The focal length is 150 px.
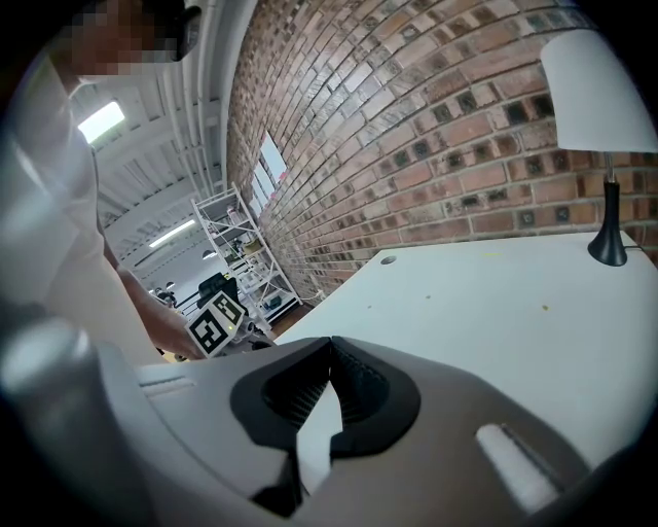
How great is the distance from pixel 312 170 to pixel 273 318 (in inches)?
81.13

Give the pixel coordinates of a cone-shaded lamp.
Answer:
[604,104]

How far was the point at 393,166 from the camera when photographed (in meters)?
0.418

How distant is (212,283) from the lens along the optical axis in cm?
144.1

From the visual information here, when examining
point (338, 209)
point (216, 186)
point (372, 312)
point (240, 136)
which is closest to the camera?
point (372, 312)

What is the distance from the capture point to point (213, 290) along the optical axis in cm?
142.1

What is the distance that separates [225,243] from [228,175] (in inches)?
43.00

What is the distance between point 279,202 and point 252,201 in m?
0.774

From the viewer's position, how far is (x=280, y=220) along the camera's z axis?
4.295 feet

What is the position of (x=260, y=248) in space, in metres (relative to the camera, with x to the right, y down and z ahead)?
(-0.974, -0.201, 2.038)

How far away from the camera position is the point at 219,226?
1.733m

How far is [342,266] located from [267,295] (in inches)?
72.23

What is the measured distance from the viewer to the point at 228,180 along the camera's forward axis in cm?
212.3

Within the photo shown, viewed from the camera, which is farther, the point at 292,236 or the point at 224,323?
the point at 292,236

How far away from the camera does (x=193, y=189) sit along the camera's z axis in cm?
222.7

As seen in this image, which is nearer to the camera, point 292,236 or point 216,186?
point 292,236

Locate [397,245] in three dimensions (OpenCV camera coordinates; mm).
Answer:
(258, -68, 573)

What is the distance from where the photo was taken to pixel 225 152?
5.195ft
